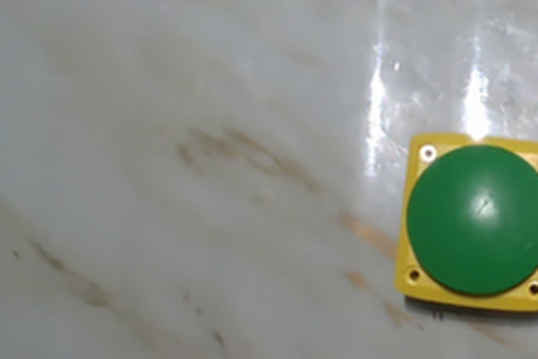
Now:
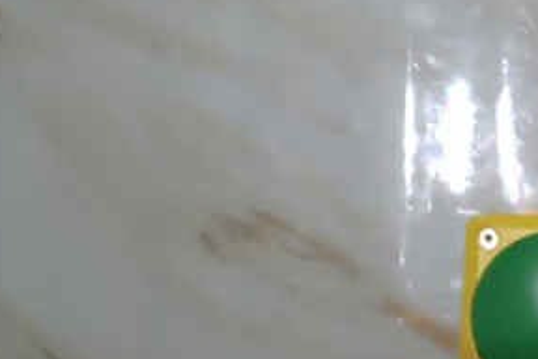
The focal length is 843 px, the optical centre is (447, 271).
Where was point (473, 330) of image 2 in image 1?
[408, 230]
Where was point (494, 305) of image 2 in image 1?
[426, 208]
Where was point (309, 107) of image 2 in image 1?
[281, 38]
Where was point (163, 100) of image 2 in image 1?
[150, 24]
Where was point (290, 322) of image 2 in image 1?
[255, 230]
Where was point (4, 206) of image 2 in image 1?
[3, 112]
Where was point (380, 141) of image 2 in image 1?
[343, 71]
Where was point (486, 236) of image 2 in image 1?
[426, 151]
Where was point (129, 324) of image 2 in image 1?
[111, 224]
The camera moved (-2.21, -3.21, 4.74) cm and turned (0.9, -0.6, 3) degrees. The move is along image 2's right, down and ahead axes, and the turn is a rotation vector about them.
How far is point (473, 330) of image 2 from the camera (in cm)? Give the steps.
Match in image 1: (408, 230)
Lens distortion: small
Corrected for the turn = (408, 230) rotated by (-0.9, 0.6, -3) degrees = (415, 245)
Parallax in y = 245 − 330 = -85 px
Pixels from centre = 245 − 271 = -26 px
Depth = (focal length × move down − pixels from centre × move ahead) ÷ parallax = (843 × (-3.21) − (-26) × 4.74) ÷ (-85) = (-2706.03 − (-123.24)) ÷ (-85) = -2582.79 ÷ (-85) = 30.4 cm
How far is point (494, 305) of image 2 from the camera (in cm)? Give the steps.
Match in image 1: (426, 208)
Lens distortion: small
Corrected for the turn = (426, 208) rotated by (-0.9, 0.6, -3) degrees = (432, 222)
Parallax in y = 222 − 305 = -83 px
Pixels from centre = 222 − 271 = -49 px
Depth = (focal length × move down − pixels from centre × move ahead) ÷ parallax = (843 × (-3.21) − (-49) × 4.74) ÷ (-83) = (-2706.03 − (-232.26)) ÷ (-83) = -2473.77 ÷ (-83) = 29.8 cm
